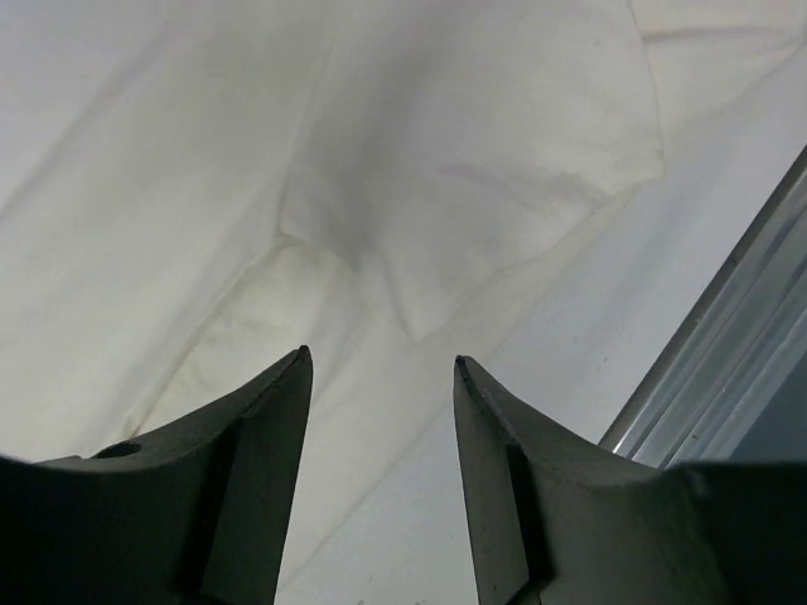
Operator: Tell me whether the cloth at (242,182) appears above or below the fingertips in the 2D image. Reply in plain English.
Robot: The cloth at (242,182) appears above the fingertips in the 2D image.
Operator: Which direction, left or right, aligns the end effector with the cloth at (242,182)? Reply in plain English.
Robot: The cloth at (242,182) lies to the gripper's left.
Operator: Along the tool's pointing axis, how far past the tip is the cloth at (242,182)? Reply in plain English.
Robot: The forward distance from the fingertips along the gripper's axis to the cloth at (242,182) is 4.0 in.
